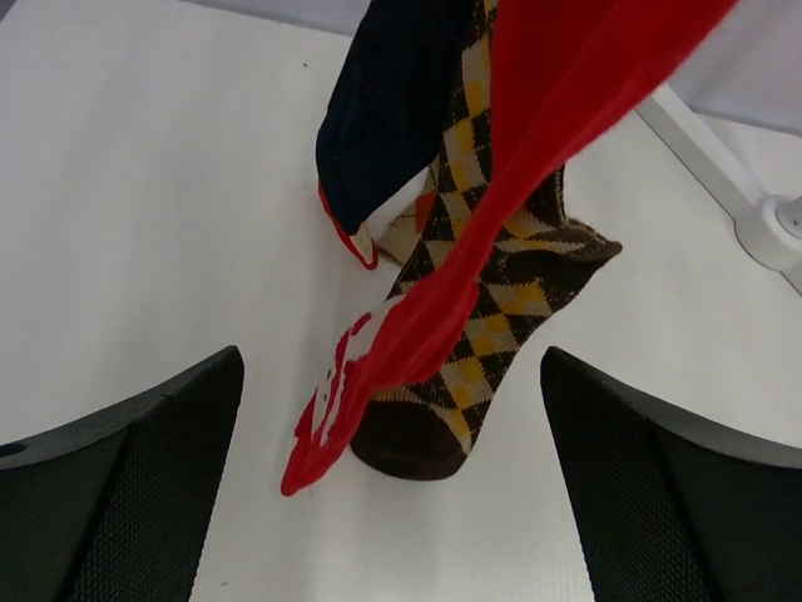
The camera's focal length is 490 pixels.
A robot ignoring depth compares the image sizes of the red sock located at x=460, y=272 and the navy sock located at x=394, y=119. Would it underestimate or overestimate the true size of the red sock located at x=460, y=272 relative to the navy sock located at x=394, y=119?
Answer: overestimate
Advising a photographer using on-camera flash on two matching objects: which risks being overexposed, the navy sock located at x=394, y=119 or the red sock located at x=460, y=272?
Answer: the red sock
